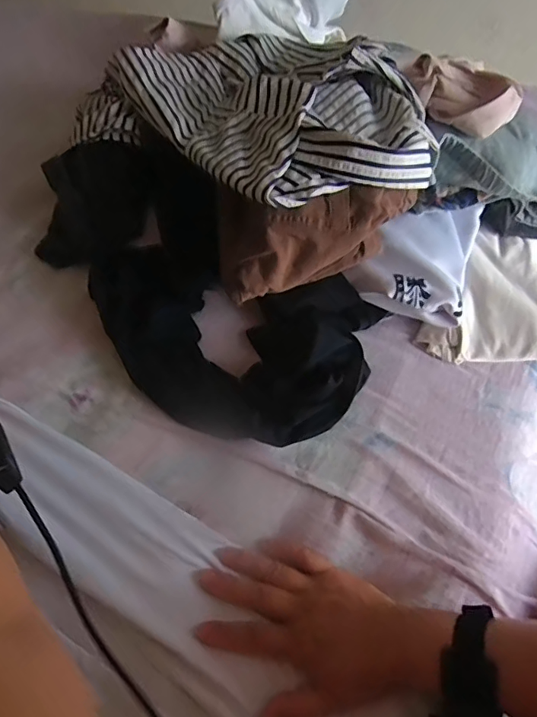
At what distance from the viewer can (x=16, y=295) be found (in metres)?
0.591

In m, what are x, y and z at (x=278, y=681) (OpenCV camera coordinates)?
(0.008, 0.255, 0.388)

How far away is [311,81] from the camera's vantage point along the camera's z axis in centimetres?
52.9

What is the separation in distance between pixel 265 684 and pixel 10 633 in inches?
8.73

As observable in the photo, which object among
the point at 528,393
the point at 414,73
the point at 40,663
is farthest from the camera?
the point at 414,73

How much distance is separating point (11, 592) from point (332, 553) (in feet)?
0.886

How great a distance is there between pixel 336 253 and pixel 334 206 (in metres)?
0.044

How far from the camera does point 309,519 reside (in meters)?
0.456

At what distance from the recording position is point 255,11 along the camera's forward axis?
0.762 metres

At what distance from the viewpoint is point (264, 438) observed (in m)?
0.451

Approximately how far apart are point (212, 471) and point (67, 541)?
14.1 centimetres

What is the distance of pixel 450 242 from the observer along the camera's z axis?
0.536 metres

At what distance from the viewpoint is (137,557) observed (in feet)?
1.417

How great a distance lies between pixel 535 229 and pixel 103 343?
1.714 ft

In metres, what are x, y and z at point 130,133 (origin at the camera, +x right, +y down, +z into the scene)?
(-0.173, -0.281, 0.614)

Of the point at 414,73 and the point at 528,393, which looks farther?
the point at 414,73

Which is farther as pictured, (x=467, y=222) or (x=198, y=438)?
(x=467, y=222)

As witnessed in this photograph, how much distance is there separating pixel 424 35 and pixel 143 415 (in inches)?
68.49

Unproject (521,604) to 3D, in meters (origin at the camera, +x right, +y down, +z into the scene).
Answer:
(0.218, 0.212, 0.424)

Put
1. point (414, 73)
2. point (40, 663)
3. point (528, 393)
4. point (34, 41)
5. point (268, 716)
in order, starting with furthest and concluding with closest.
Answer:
point (34, 41)
point (414, 73)
point (528, 393)
point (268, 716)
point (40, 663)

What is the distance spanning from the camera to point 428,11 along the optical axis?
1580 mm

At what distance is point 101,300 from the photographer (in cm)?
54.7
